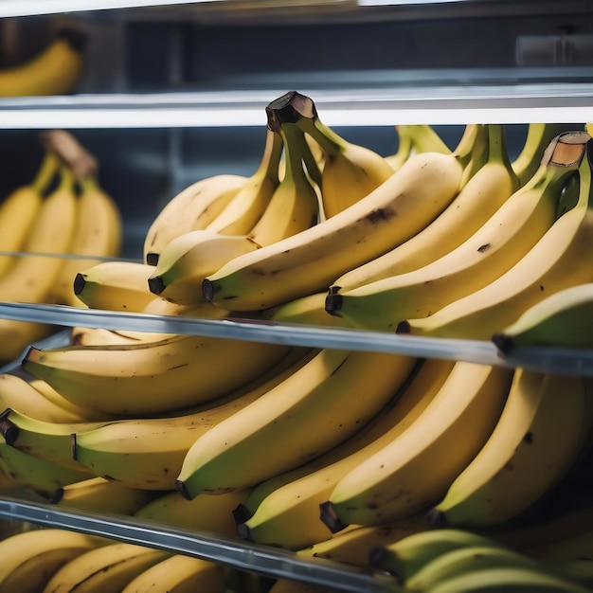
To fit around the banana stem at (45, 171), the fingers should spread 0.013 m.
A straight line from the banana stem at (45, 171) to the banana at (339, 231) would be 0.391 m long.
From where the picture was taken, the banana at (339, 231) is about 0.609 m away.
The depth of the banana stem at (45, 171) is 0.920 m.
